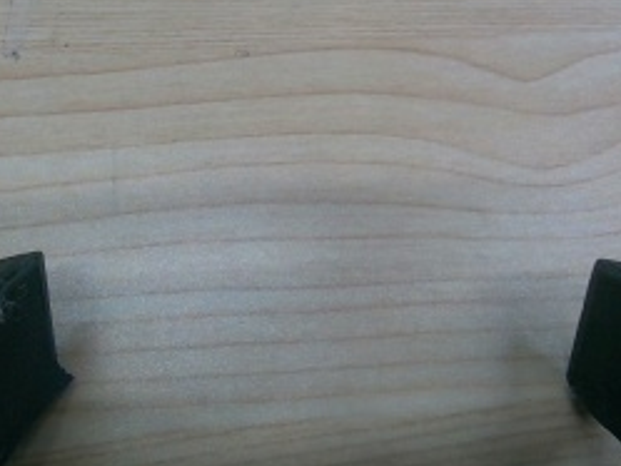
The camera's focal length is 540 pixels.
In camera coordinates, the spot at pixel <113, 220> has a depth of 11 cm.
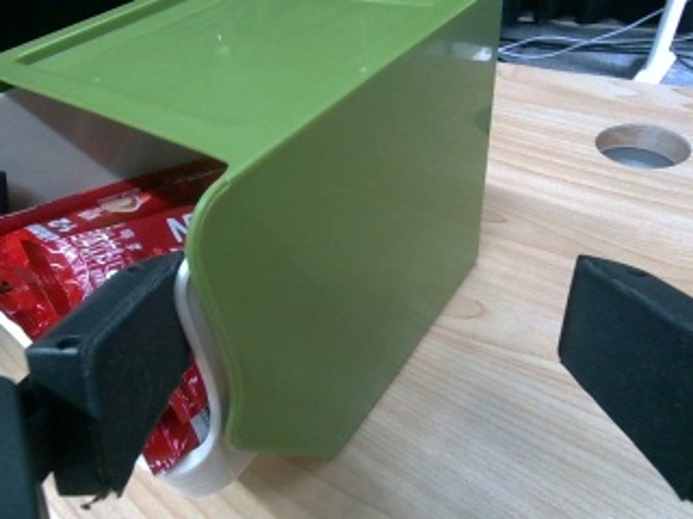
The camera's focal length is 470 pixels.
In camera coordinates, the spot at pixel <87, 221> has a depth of 17 cm.
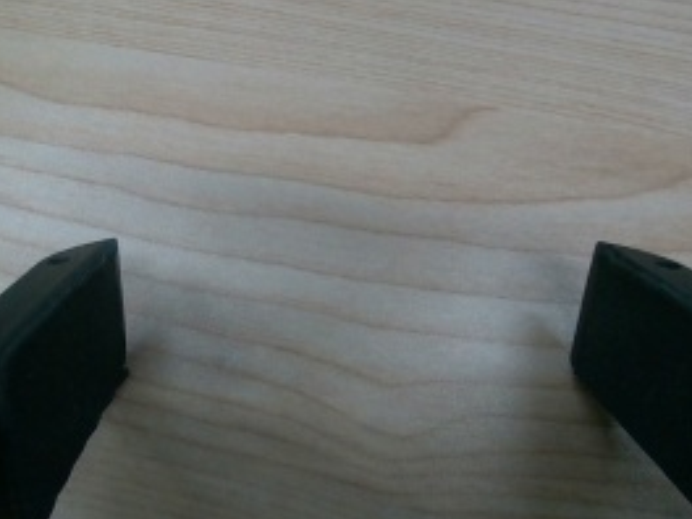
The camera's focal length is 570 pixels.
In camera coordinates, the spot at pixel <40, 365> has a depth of 6 cm.
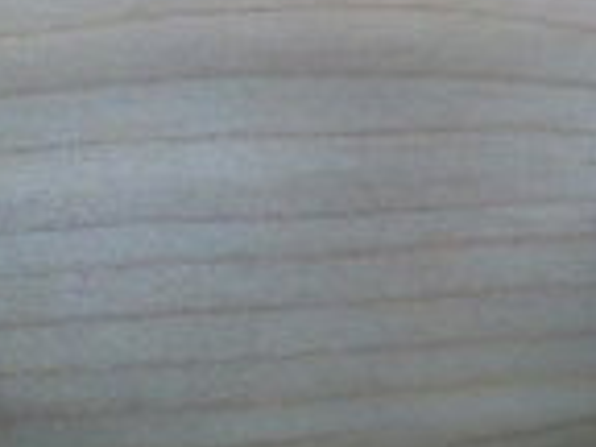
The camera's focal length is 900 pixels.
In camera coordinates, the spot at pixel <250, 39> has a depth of 11 cm.
